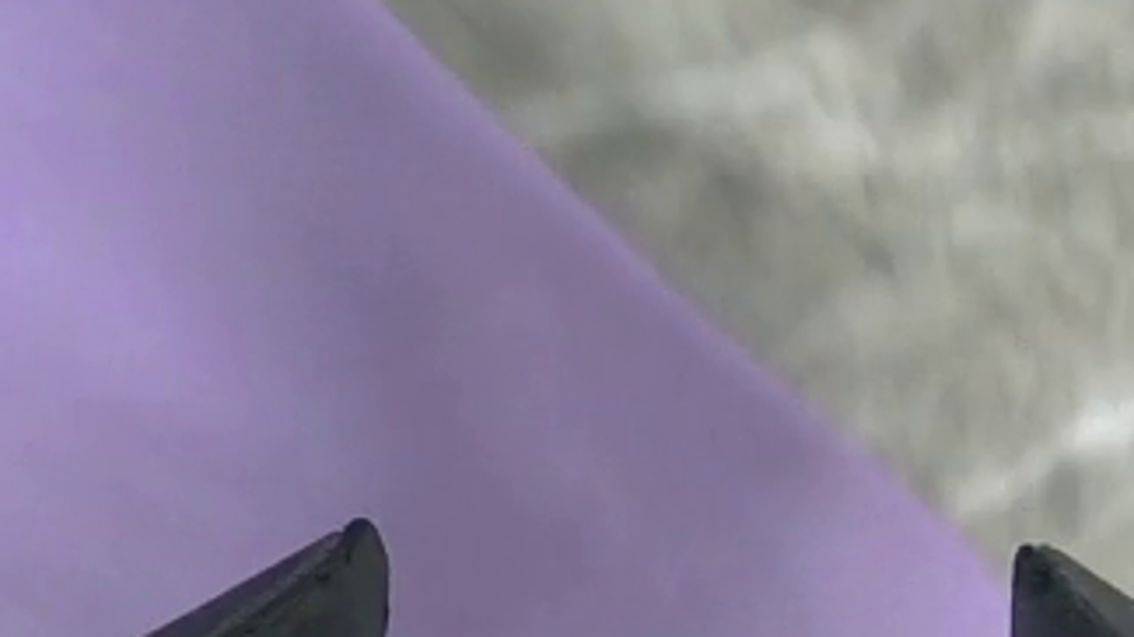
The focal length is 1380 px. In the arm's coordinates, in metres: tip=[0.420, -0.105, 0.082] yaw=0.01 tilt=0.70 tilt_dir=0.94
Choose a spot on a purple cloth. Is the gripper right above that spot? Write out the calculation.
Purple cloth: at (78, 257)
Where the gripper would land: (514, 390)
Offset right in the picture ~ -0.056 m
Offset up in the picture ~ 0.026 m
Picture right, in the arm's axes = (cos(yaw), sin(yaw)) = (cos(0.01), sin(0.01)) = (1.000, 0.010)
Picture up, in the arm's axes = (-sin(yaw), cos(yaw)) = (-0.010, 1.000)
Move = offset right * picture right + offset up * picture up = -0.056 * (1.000, 0.010) + 0.026 * (-0.010, 1.000) = (-0.056, 0.025) m
Goal = tip + move = (0.420, -0.105) + (-0.056, 0.025) = (0.364, -0.080) m
Distance to move = sqrt((-0.056)**2 + 0.025**2) = 0.061 m
Lined up (within 0.02 m)? 0.061 >= 0.02, so no
